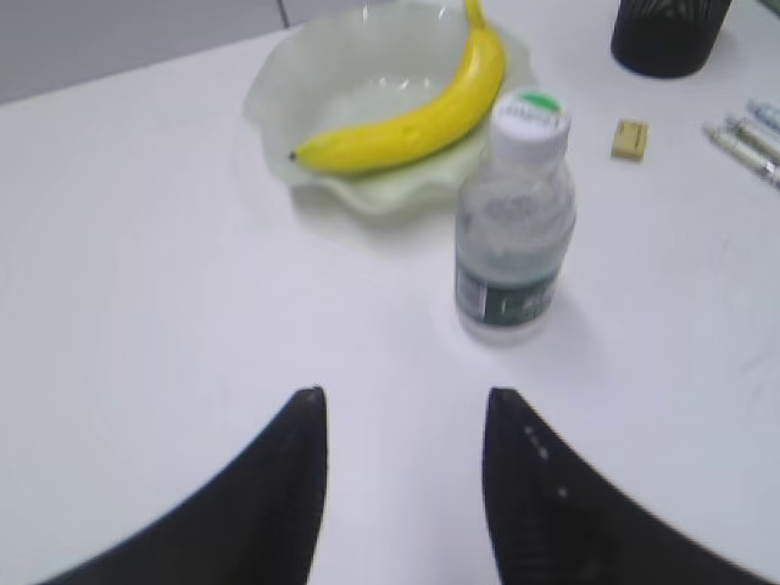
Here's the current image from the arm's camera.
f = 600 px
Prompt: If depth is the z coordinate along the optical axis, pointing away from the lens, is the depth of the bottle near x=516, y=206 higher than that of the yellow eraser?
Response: no

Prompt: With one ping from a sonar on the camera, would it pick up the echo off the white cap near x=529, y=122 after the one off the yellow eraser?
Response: no

